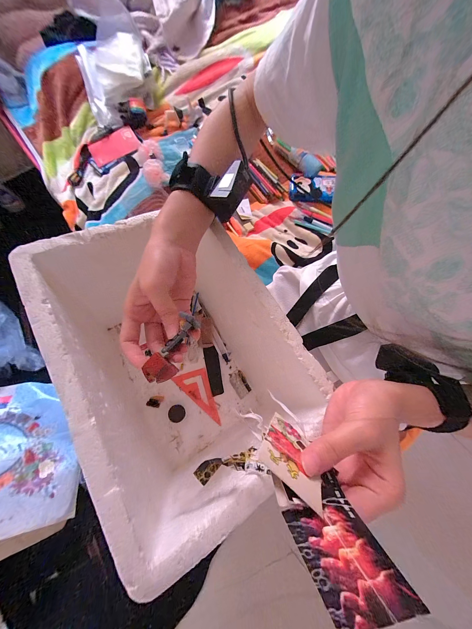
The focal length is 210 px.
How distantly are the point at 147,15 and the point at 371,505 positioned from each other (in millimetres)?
1444

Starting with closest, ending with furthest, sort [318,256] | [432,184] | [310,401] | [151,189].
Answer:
1. [432,184]
2. [310,401]
3. [318,256]
4. [151,189]

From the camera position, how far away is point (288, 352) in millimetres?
257

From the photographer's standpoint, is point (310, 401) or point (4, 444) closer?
point (310, 401)

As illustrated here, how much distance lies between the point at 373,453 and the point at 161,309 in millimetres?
211

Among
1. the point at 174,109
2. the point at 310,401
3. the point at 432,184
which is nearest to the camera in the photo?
the point at 432,184

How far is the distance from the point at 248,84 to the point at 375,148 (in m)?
0.178

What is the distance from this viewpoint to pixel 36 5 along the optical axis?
0.710 metres

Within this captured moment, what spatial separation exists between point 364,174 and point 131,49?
980mm

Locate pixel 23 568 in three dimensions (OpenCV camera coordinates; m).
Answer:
(-0.722, 0.863, 0.719)

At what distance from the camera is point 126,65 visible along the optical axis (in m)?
0.691

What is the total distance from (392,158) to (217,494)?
14.26 inches

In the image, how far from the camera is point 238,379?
43.8cm

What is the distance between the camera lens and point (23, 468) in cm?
69.9

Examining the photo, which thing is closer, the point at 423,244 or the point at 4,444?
the point at 423,244

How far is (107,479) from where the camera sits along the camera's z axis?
168 millimetres

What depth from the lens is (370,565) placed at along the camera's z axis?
0.344 ft

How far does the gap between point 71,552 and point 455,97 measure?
1.474 m

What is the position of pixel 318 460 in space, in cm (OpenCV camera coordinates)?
(5.7, 10.1, 14.6)

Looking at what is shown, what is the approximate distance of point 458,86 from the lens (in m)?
0.129

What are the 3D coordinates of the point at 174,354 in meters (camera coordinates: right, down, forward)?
(-0.059, 0.038, 0.203)

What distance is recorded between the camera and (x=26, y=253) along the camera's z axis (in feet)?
0.724
